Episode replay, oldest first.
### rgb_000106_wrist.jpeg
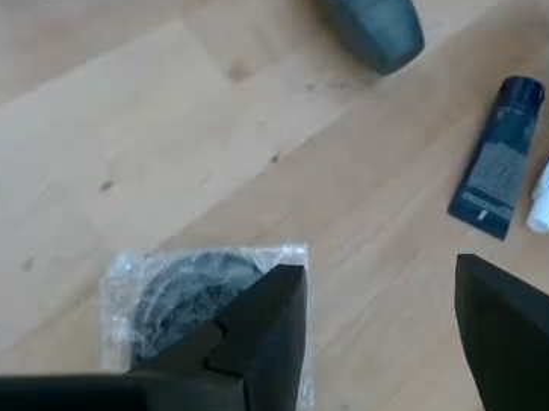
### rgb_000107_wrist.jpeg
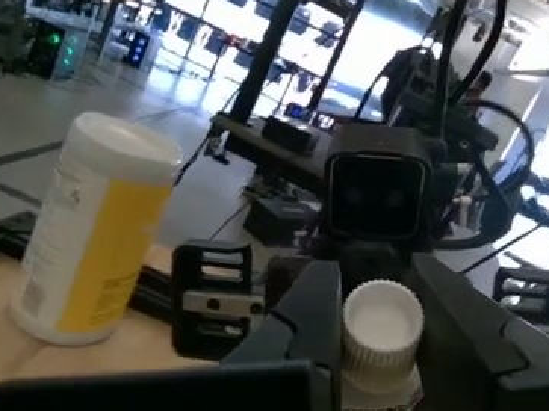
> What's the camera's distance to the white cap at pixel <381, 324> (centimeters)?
8.6
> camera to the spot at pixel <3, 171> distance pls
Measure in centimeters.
272.7
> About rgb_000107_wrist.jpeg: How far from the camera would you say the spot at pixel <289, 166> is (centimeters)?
108.7
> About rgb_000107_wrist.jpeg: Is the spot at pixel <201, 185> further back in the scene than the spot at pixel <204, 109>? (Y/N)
N
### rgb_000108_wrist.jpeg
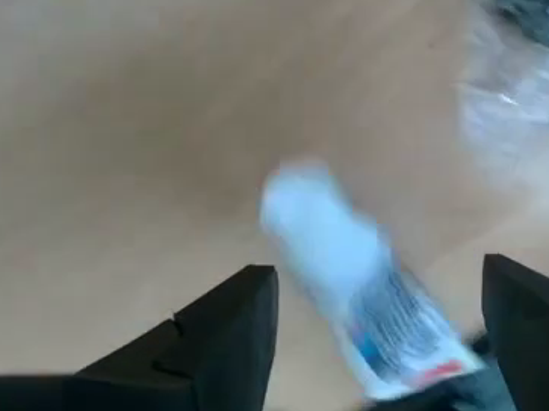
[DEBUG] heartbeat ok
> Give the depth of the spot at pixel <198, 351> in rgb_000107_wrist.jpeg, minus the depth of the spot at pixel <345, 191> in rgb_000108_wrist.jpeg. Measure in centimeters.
12.5
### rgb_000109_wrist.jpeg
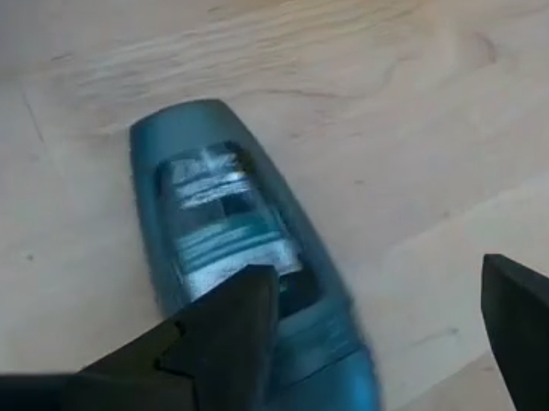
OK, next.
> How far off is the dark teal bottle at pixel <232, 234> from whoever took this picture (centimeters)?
12.3
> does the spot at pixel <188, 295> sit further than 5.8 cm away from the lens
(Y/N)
Y
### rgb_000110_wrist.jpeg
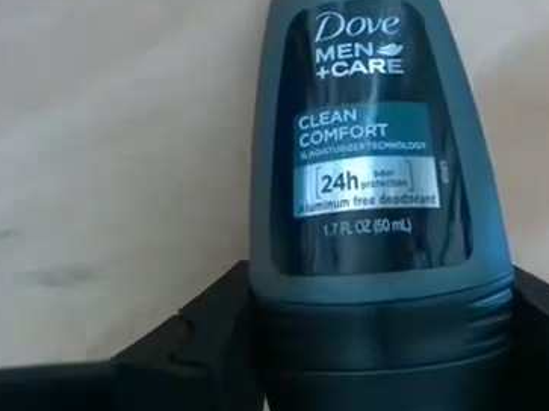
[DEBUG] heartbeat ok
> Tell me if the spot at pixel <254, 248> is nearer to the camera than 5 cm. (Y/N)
N
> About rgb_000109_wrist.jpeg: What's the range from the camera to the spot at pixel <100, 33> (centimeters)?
16.0
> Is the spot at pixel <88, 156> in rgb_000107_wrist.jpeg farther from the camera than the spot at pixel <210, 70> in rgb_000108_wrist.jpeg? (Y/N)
Y
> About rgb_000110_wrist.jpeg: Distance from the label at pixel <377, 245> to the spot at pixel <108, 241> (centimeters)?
6.4
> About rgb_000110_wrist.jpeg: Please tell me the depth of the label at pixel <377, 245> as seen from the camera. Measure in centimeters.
7.3
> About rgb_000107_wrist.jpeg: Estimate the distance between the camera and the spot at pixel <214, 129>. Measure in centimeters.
118.4
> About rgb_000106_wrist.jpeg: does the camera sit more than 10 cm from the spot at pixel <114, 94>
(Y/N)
Y
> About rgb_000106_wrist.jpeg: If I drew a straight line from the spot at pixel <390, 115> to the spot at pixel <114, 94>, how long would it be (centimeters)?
15.8
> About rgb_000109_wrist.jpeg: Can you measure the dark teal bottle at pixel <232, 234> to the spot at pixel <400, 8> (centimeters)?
11.6
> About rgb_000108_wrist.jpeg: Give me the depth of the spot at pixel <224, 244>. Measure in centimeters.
12.6
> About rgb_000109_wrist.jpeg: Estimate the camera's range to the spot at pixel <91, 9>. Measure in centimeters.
16.0
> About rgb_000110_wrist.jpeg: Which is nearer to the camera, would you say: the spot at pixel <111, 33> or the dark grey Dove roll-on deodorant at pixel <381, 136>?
dark grey Dove roll-on deodorant at pixel <381, 136>
